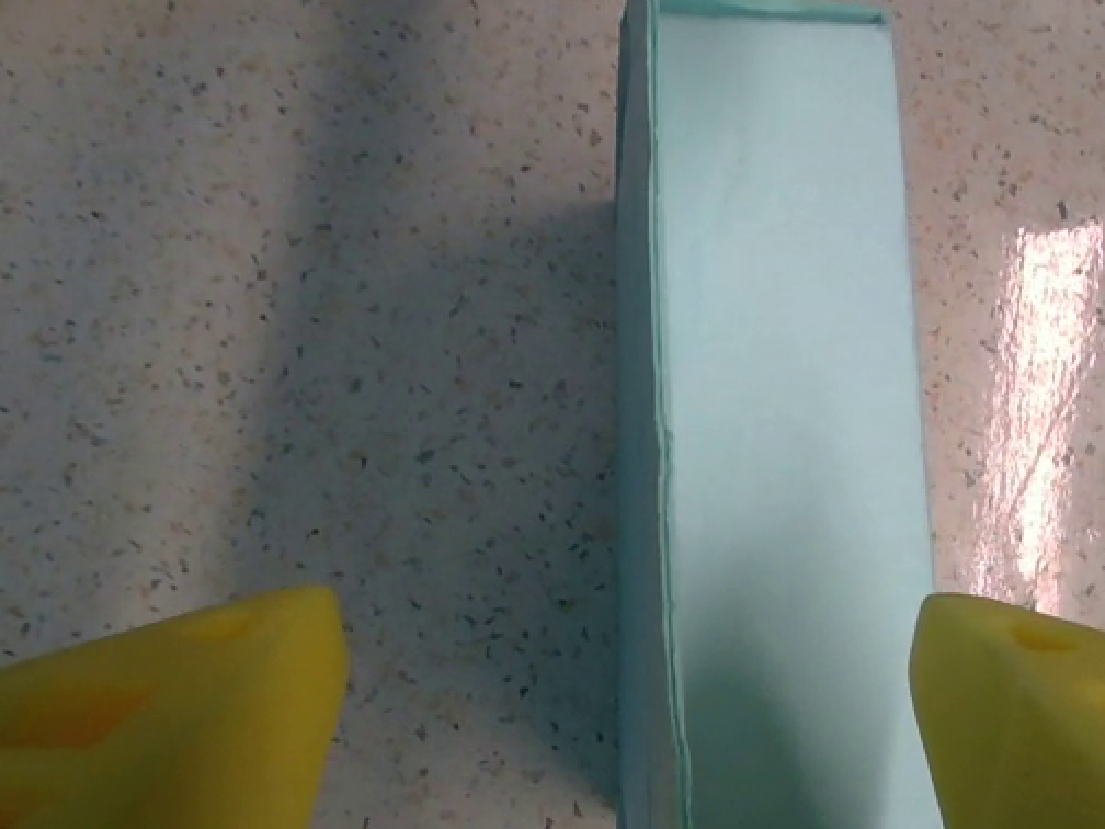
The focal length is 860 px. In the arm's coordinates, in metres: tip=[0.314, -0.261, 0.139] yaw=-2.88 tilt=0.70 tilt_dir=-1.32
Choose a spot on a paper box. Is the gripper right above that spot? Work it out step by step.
Paper box: pixel (775, 494)
Where the gripper would land: (629, 572)
Gap right in the image: about 0.020 m
Gap up in the image: about 0.016 m
Image right, in the arm's axes = (cos(yaw), sin(yaw)) = (cos(-2.88), sin(-2.88)) = (-0.966, -0.259)
Image up, in the arm's axes = (-sin(yaw), cos(yaw)) = (0.259, -0.966)
Move = gap right * image right + gap up * image up = 0.020 * (-0.966, -0.259) + 0.016 * (0.259, -0.966) = (-0.015, -0.021) m
New position = tip + move = (0.314, -0.261) + (-0.015, -0.021) = (0.299, -0.282) m
Distance to move = sqrt((-0.015)^2 + (-0.021)^2) = 0.026 m
Lined up (within 0.02 m)? 0.026 >= 0.02, so no
